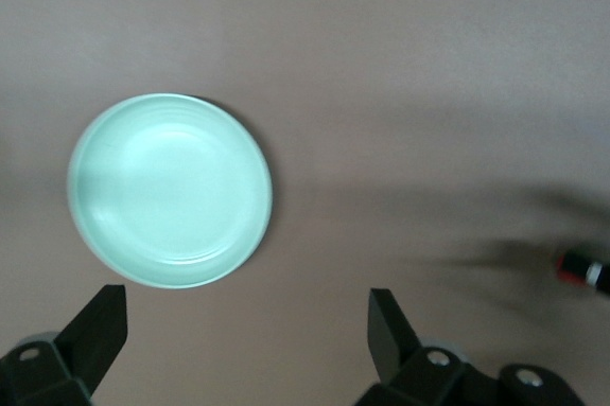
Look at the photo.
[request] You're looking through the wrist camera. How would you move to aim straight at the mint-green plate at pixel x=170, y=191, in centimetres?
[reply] 9.7 centimetres to the left, 0.3 centimetres up
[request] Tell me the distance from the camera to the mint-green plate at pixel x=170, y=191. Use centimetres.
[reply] 42.6 centimetres
